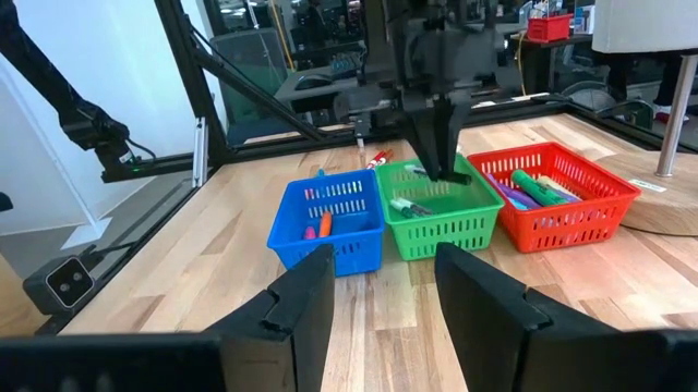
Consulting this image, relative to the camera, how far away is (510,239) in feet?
1.190

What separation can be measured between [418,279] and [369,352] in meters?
0.091

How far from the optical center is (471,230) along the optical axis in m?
0.336

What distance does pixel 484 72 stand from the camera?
0.942 ft

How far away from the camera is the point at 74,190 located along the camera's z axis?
85.83 inches

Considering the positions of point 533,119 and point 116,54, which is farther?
point 116,54

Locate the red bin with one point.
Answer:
[556, 201]

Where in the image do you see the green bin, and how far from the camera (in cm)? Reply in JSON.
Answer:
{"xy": [437, 218], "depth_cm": 32.5}

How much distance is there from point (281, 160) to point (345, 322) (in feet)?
1.627

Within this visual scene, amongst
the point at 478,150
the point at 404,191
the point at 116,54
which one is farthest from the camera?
the point at 116,54

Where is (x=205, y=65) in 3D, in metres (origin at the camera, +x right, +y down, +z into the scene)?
(-0.294, -0.264, 0.714)

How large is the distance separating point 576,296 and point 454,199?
185 mm

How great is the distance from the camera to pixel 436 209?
1.419 ft

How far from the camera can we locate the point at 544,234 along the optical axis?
327mm

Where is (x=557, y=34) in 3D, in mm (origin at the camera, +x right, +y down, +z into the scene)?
(1061, -834, 1806)

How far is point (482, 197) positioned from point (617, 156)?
222 mm

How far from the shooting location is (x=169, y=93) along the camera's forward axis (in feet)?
9.112

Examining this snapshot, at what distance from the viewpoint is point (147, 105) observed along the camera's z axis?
260.2 centimetres

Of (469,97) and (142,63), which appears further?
(142,63)
